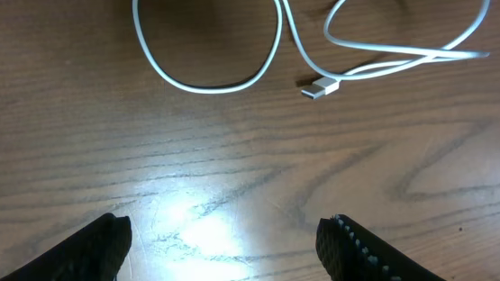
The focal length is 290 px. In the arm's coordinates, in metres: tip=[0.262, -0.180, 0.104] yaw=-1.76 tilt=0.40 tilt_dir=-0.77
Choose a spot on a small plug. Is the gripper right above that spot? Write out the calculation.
Small plug: at (324, 86)
Spot straight below the gripper: (188, 156)
Gap right in the picture ≈ 0.099 m
Gap up in the picture ≈ 0.050 m
Picture right, in the arm's axes = (cos(yaw), sin(yaw)) = (cos(-1.76), sin(-1.76)) = (-0.188, -0.982)
Picture up, in the arm's axes = (-sin(yaw), cos(yaw)) = (0.982, -0.188)
Move = gap right · picture right + gap up · picture up = 0.099 · (-0.188, -0.982) + 0.050 · (0.982, -0.188) = (0.030, -0.107) m
Target = tip + move = (0.262, -0.180) + (0.030, -0.107) = (0.292, -0.287) m
Distance to move = √(0.030² + (-0.107)²) = 0.111 m
Lined up (within 0.02 m)? 0.111 ≥ 0.02, so no
